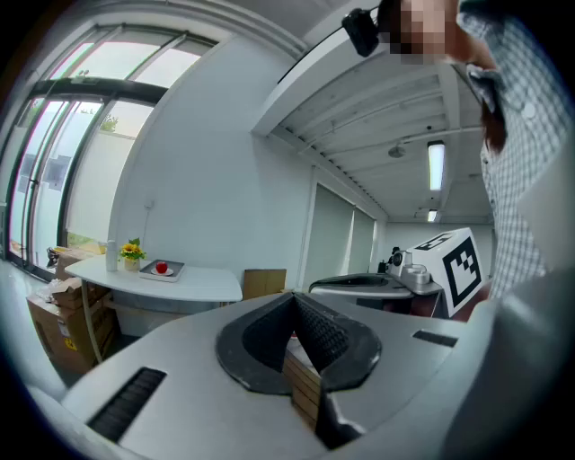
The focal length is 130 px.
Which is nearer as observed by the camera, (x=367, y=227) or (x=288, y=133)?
(x=288, y=133)

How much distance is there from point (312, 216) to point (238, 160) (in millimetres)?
1307

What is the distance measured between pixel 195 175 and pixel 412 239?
5.96 m

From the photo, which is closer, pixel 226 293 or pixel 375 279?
pixel 375 279

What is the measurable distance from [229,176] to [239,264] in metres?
0.97

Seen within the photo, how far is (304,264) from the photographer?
1985 millimetres

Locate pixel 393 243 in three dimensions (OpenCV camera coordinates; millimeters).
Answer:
(3838, 558, 4253)

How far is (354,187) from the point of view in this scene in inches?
109.36

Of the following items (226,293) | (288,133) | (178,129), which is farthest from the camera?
(288,133)

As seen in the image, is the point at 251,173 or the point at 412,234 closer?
the point at 251,173

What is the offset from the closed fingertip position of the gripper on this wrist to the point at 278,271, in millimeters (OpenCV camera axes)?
(-156, 505, 1597)

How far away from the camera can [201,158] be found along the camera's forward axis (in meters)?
1.14

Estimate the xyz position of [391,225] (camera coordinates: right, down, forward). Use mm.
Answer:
(3826, -106, 4405)

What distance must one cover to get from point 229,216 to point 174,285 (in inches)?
34.02

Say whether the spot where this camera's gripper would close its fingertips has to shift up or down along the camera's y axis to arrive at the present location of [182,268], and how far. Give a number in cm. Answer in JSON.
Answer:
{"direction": "down", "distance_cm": 24.7}

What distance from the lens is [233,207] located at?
1374 millimetres

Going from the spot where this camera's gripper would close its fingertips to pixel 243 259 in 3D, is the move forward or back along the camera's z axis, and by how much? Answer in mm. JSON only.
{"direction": "forward", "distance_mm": 1345}

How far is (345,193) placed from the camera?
111.57 inches

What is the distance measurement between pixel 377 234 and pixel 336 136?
13.138 feet

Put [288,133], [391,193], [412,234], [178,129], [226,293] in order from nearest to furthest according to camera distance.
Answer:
[226,293]
[178,129]
[288,133]
[391,193]
[412,234]

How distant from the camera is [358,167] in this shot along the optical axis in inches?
87.23

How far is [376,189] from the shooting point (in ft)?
9.24

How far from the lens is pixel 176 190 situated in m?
1.02

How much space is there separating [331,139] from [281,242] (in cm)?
162.1

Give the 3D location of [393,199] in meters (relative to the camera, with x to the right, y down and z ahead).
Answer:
(2.790, -0.797, 3.059)

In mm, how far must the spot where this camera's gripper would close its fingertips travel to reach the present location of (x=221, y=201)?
1420

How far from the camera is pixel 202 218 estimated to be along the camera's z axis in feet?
3.90
